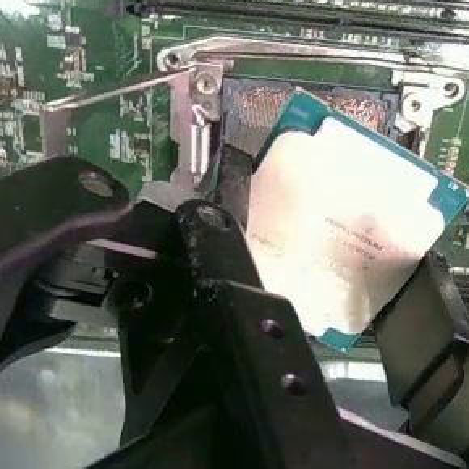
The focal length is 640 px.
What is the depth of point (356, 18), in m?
0.205
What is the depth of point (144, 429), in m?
0.098
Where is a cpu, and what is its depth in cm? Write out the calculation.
Pixel: (348, 243)
Endpoints: (250, 176), (411, 274)
Apparent size = sqrt((411 - 250)**2 + (274 - 176)**2) = 188 px
True size ~ 4.3 cm
Depth = focal length * true size / apparent size = 640 * 4.3 / 188 = 14.6 cm
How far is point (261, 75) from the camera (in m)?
0.214
